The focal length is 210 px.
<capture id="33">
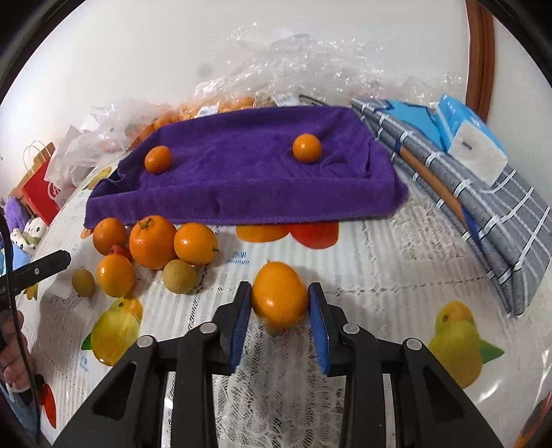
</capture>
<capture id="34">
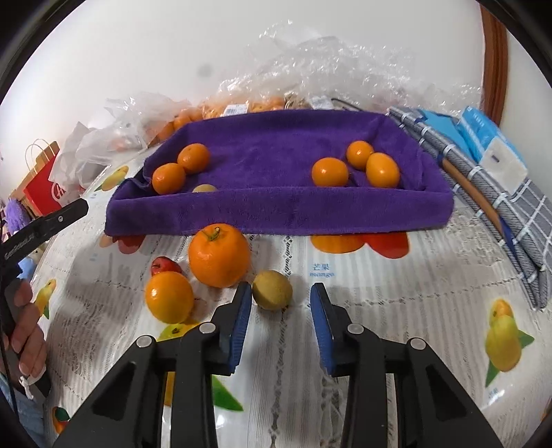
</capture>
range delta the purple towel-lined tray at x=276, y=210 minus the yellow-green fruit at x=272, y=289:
3.7 cm
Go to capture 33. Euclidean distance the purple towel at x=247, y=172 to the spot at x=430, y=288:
20.2 cm
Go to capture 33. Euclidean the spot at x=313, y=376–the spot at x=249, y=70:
49.7 cm
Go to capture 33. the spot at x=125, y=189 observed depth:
22.4 cm
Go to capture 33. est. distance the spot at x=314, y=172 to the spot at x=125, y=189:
24.2 cm
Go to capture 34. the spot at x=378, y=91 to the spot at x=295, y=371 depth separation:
21.9 cm
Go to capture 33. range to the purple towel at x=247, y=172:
21.9 cm
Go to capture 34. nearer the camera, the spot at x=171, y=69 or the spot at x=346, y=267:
the spot at x=346, y=267
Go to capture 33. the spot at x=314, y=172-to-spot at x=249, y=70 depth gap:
14.3 cm
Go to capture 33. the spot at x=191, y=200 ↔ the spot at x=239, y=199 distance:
4.1 cm
